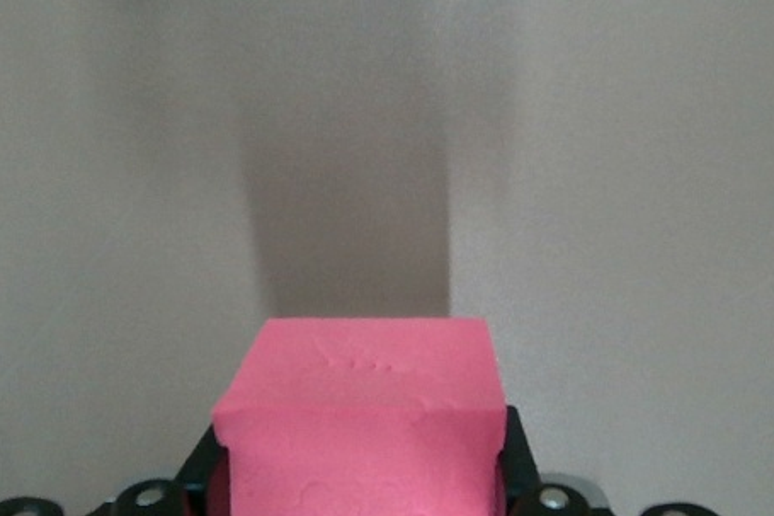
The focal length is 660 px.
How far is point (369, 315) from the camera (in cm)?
24.3
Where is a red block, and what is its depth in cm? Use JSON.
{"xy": [359, 469], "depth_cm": 13.4}
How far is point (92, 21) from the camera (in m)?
0.226
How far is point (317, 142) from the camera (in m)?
0.233
